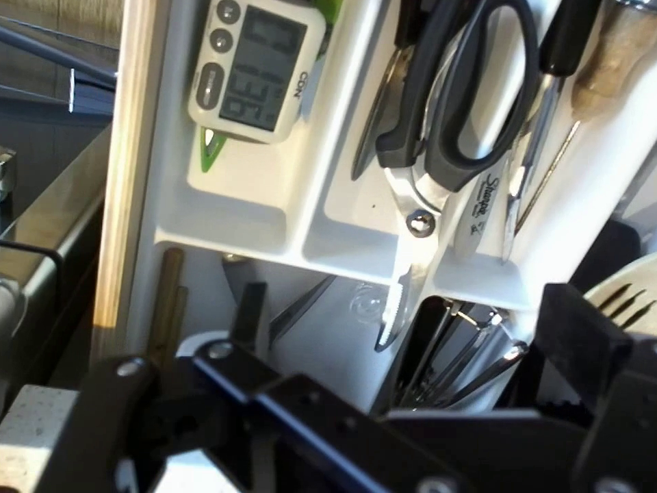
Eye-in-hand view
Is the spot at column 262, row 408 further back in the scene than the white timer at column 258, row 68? No.
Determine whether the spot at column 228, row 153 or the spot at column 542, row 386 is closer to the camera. The spot at column 228, row 153 is nearer the lens.
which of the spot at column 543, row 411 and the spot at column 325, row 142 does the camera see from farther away The spot at column 543, row 411 is the more distant one.
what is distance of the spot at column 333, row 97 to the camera Close to 28.7 centimetres.
